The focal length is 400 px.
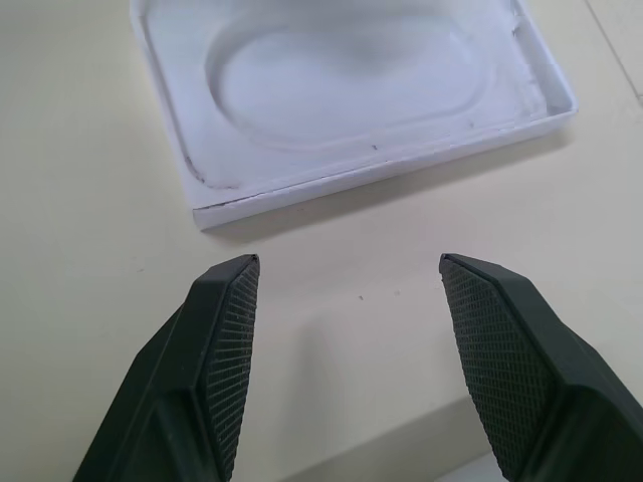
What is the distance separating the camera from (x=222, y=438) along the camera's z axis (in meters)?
0.066

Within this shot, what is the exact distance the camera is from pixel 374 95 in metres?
0.181

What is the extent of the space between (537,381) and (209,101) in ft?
0.486

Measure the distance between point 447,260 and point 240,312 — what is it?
0.172 feet

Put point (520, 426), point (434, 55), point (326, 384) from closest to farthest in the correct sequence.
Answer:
point (520, 426) < point (326, 384) < point (434, 55)

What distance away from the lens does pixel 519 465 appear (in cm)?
6.5

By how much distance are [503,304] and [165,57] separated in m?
0.157

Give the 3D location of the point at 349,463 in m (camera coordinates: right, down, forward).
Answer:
(0.011, 0.074, 0.131)

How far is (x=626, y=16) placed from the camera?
239 millimetres

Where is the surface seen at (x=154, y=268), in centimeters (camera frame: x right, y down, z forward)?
(-5.8, 1.0, 14.0)

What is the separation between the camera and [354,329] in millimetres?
146

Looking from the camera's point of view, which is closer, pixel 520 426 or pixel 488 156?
pixel 520 426

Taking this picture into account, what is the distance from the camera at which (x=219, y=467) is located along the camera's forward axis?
0.066 m

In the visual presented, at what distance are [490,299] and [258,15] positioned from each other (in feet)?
0.542

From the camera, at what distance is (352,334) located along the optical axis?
14.5 centimetres

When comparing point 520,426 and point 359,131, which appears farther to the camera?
point 359,131

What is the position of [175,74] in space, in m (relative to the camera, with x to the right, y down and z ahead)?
(-0.057, -0.067, 0.160)

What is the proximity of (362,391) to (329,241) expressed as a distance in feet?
0.186

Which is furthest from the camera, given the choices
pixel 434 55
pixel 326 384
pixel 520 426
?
pixel 434 55

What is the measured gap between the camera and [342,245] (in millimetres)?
157

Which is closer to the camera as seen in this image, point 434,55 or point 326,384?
point 326,384

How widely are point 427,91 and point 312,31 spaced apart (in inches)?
2.39

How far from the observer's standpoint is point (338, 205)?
16.2 cm
